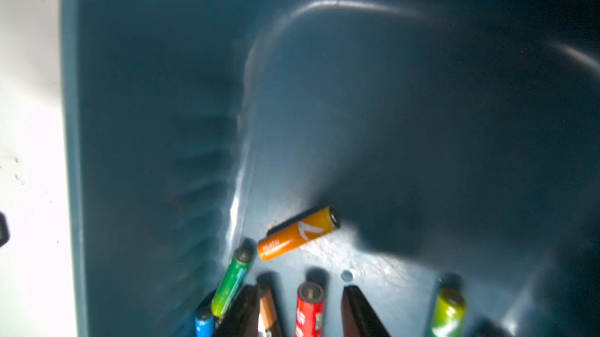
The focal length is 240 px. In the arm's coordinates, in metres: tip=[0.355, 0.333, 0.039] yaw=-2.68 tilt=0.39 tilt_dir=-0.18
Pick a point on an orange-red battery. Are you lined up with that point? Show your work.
Orange-red battery: at (311, 295)
Spot straight below the gripper: (312, 258)
Error right in the picture ~ 0.001 m
Error up in the picture ~ -0.016 m
Picture right, in the arm's axes = (cos(yaw), sin(yaw)) = (cos(-2.68), sin(-2.68)) = (-0.895, -0.445)
Picture up, in the arm's axes = (-sin(yaw), cos(yaw)) = (0.445, -0.895)
Move = error right * picture right + error up * picture up = 0.001 * (-0.895, -0.445) + (-0.016) * (0.445, -0.895) = (-0.008, 0.014) m
Target = tip + move = (0.355, 0.333) + (-0.008, 0.014) = (0.347, 0.347) m
Distance to move = sqrt((-0.008)**2 + 0.014**2) = 0.016 m
Lined up (within 0.02 m)? 0.016 < 0.02, so yes
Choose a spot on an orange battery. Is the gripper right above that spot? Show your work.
Orange battery: at (319, 222)
Spot straight below the gripper: (312, 258)
Error right in the picture ~ 0.005 m
Error up in the picture ~ 0.021 m
Picture right, in the arm's axes = (cos(yaw), sin(yaw)) = (cos(-2.68), sin(-2.68)) = (-0.895, -0.445)
Picture up, in the arm's axes = (-sin(yaw), cos(yaw)) = (0.445, -0.895)
Move = error right * picture right + error up * picture up = 0.005 * (-0.895, -0.445) + 0.021 * (0.445, -0.895) = (0.005, -0.021) m
Target = tip + move = (0.355, 0.333) + (0.005, -0.021) = (0.360, 0.312) m
Distance to move = sqrt(0.005**2 + (-0.021)**2) = 0.022 m
Lined up (within 0.02 m)? 0.022 >= 0.02, so no
